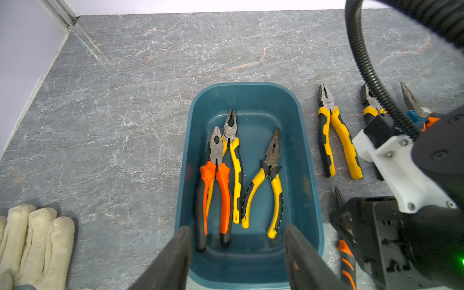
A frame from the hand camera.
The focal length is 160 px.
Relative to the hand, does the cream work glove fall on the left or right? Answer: left
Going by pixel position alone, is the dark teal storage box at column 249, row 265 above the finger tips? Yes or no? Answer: no
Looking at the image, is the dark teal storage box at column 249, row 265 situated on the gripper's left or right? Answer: right
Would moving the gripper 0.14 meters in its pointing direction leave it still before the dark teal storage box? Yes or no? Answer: no
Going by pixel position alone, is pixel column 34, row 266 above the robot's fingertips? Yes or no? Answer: no
